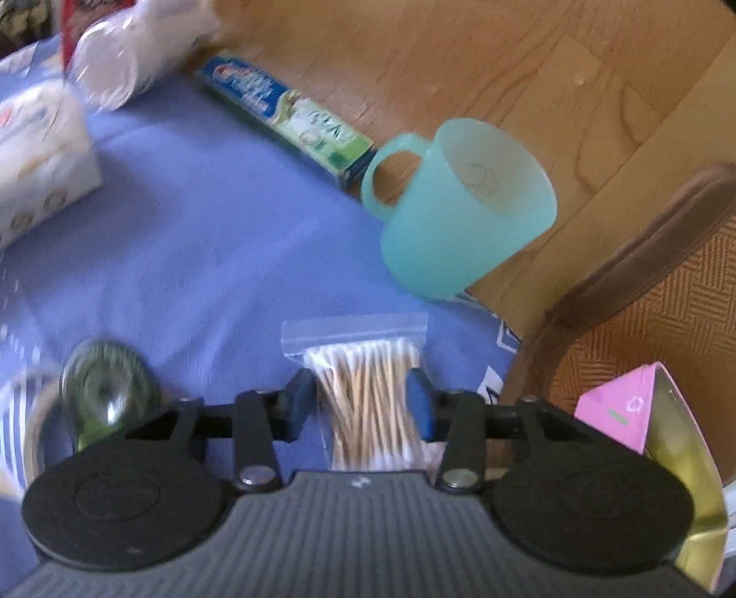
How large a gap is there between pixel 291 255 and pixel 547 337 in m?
0.207

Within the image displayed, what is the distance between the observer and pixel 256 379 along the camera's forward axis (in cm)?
15.7

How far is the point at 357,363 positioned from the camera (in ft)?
0.479

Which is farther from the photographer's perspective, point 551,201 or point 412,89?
point 412,89

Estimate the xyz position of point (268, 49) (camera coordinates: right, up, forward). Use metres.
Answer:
(-0.094, 0.256, 0.279)

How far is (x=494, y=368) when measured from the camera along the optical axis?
0.705ft

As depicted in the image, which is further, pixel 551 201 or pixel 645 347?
pixel 645 347

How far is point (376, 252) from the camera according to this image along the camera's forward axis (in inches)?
8.94

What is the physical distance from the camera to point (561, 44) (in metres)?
0.150

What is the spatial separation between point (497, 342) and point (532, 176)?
4.62 inches

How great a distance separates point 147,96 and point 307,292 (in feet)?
0.803

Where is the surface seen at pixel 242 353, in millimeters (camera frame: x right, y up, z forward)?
(-58, -28, 161)

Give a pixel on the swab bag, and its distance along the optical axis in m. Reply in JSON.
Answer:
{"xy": [364, 368], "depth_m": 0.146}

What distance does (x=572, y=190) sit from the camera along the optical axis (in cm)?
20.8

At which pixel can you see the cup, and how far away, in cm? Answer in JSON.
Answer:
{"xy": [465, 207], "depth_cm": 15.6}

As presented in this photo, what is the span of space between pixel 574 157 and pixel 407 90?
0.139 meters

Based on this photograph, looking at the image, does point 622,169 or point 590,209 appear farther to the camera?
point 590,209

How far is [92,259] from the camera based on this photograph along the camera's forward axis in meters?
0.150

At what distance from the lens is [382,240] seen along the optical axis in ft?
0.746
